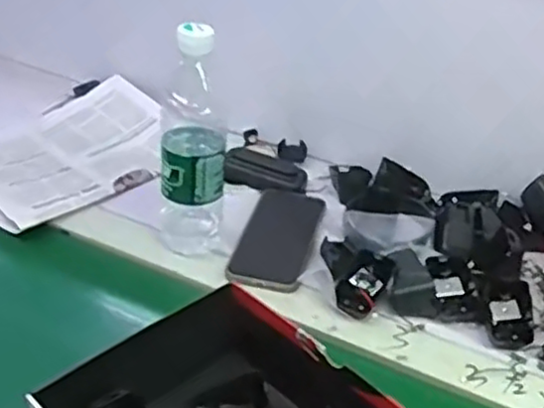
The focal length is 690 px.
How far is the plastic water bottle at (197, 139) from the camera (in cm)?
68.7
